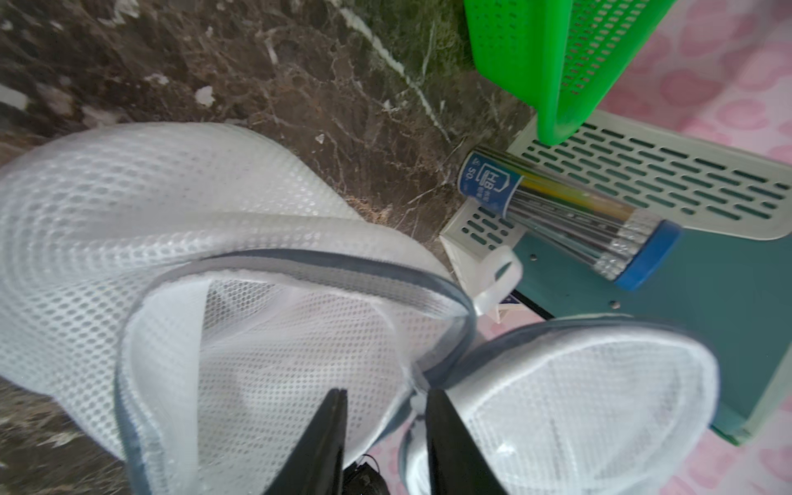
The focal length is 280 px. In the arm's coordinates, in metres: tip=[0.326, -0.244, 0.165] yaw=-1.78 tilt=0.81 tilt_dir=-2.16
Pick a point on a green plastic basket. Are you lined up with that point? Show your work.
Green plastic basket: pixel (554, 50)
Spot straight below the gripper: (219, 211)
Error right in the picture ≈ 0.173 m
Error up in the picture ≈ 0.072 m
Picture right, in the arm's axes = (cos(yaw), sin(yaw)) = (cos(-1.78), sin(-1.78)) = (-0.208, -0.978)
Picture up, in the arm's axes = (-sin(yaw), cos(yaw)) = (0.978, -0.208)
Move = error right × picture right + error up × picture up = 0.173 × (-0.208, -0.978) + 0.072 × (0.978, -0.208) = (0.034, -0.184) m
Target = tip + move = (0.326, -0.244) + (0.034, -0.184) = (0.360, -0.428) m
Length of the move = √(0.034² + (-0.184)²) = 0.187 m
Lined up (within 0.02 m)? 0.187 ≥ 0.02, so no
